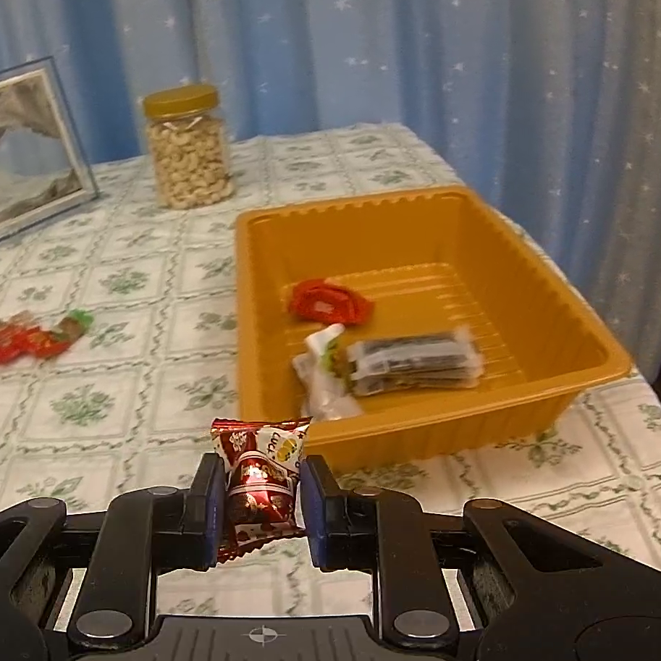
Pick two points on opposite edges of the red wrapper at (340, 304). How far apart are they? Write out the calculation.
True span ≈ 6.8 cm
Opposite edges: (289, 296), (373, 310)
Apparent span = √((373 − 289)² + (310 − 296)²) = 85 px
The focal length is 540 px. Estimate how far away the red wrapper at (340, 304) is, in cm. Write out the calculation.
Distance from the camera = focal length × true span ÷ apparent span = 540 × 6.8 ÷ 85 = 43.2 cm
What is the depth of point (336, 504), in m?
0.100
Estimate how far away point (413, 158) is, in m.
0.691
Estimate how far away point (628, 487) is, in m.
0.252
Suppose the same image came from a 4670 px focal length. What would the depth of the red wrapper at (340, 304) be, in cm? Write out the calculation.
Distance from the camera = focal length × true span ÷ apparent span = 4670 × 6.8 ÷ 85 = 373.6 cm
